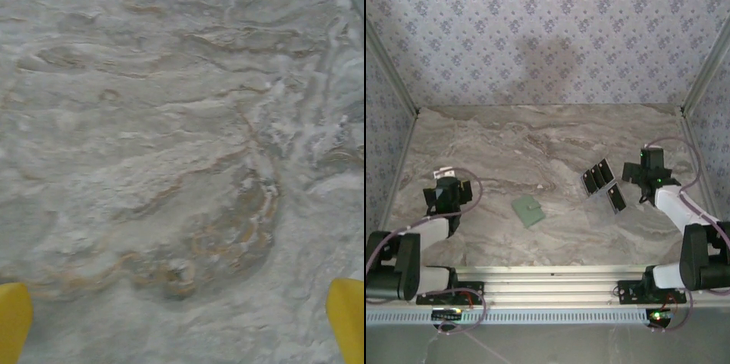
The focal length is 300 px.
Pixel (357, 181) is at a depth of 21.5 centimeters.
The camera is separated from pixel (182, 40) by 24.6 centimeters.
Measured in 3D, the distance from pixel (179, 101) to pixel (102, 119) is 5.8 centimeters.
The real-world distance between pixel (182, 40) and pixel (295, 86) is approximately 9.8 centimeters.
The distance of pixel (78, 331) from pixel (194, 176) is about 11.8 centimeters.
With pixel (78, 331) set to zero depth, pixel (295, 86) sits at 6.5 centimeters.
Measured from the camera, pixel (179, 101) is 22.5 centimeters away.
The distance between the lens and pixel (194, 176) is 20.7 centimeters.
